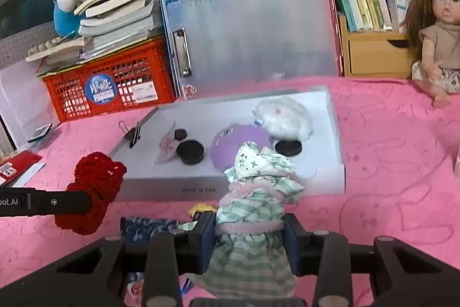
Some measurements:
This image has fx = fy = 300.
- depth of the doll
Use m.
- 0.395 meters
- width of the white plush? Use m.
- 0.079 meters
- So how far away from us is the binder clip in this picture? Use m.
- 0.421 meters
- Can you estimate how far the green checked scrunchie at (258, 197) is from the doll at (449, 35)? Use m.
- 0.482 meters
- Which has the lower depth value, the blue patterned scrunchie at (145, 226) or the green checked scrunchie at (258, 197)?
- The green checked scrunchie
